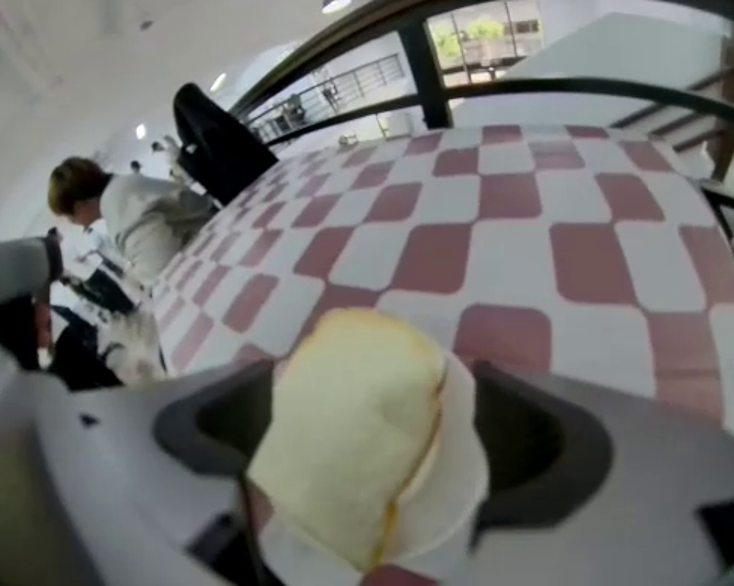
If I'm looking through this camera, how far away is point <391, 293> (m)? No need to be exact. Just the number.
0.19
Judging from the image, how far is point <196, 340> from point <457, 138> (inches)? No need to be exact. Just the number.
20
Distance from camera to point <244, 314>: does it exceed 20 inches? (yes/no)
no
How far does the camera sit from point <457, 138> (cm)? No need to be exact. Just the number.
30
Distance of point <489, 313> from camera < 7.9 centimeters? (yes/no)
no
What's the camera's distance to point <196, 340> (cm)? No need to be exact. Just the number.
27
